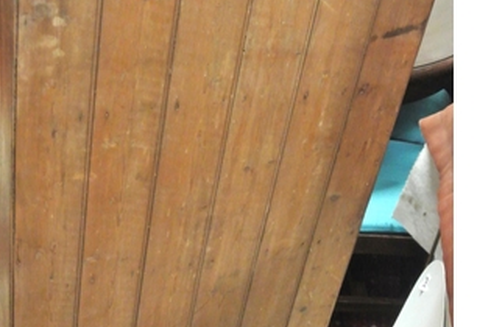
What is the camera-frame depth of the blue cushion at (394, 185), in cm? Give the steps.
Opposite edges: (401, 141), (381, 233)
Actual span parallel to the image plane ≈ 21.2 cm
Span in pixels = √((401 − 381)² + (233 − 141)²) = 94 px
Focal length ≈ 740 px
Depth = focal length × actual span ÷ span in pixels = 740 × 21.2 ÷ 94 = 166.9 cm
